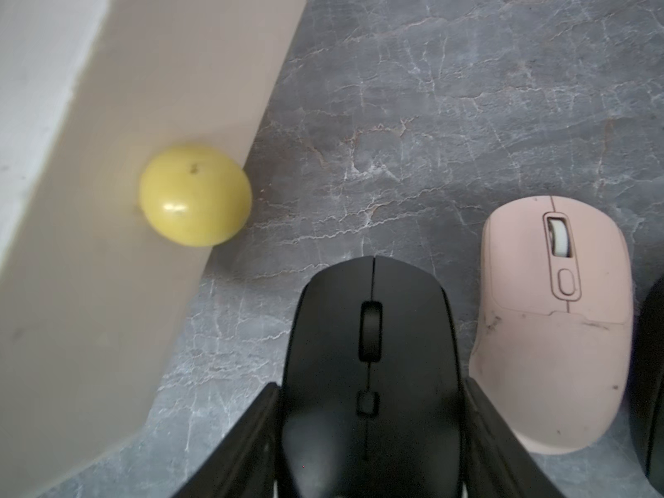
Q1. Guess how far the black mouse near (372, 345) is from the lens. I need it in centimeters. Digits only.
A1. 8.7

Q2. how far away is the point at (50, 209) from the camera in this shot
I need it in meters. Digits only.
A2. 0.069

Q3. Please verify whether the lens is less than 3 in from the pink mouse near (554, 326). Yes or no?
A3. No.

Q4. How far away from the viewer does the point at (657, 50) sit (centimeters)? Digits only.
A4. 12.7

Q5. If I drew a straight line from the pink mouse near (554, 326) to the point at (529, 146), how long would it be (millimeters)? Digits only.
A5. 95

